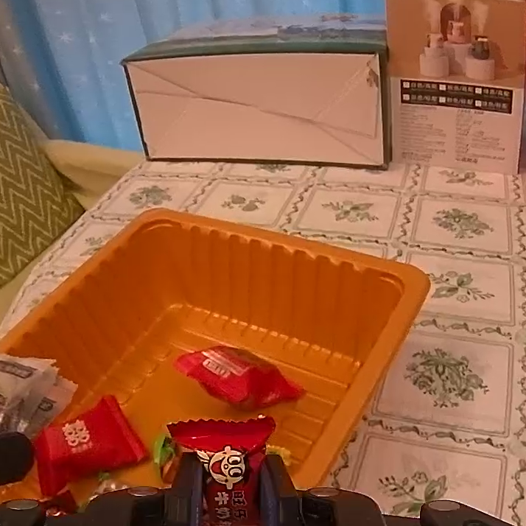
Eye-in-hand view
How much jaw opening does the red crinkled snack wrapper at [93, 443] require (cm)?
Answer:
3.3 centimetres.
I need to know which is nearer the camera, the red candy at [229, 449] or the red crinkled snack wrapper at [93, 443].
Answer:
The red candy.
